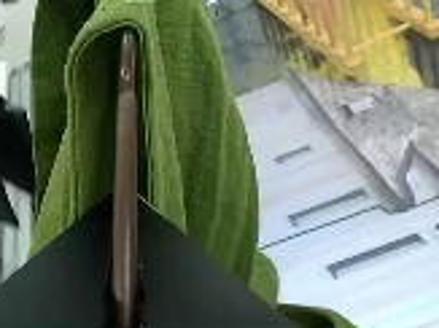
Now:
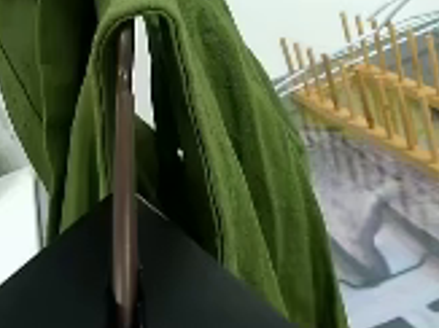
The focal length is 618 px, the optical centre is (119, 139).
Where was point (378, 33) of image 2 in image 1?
out of view
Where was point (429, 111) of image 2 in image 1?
[359, 8]
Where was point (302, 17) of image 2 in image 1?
out of view
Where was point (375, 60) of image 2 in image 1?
out of view
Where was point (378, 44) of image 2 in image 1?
out of view
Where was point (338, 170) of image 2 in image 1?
[266, 67]
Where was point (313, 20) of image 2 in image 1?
out of view
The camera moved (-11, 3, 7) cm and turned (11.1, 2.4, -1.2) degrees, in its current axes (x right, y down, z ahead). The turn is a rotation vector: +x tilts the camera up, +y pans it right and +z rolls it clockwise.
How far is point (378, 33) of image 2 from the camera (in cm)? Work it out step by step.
Match in image 1: out of view, so can't triangulate
Estimated depth ≈ 97.8 cm
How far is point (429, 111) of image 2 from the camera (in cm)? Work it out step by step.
Match in image 1: (359, 8)
Lens distortion: small
Without the rotation = (359, 8) rotated by (-11.1, -2.4, 1.2) degrees = (326, 135)
Parallax in x = 326 − 429 = -103 px
Pixels from centre = 326 − 119 = 207 px
Depth = (focal length × move right − pixels from centre × move ahead) ÷ parallax = (618 × (-11) − 207 × 7) ÷ (-103) = (-6798 − 1449) ÷ (-103) = -8247 ÷ (-103) = 80.1 cm
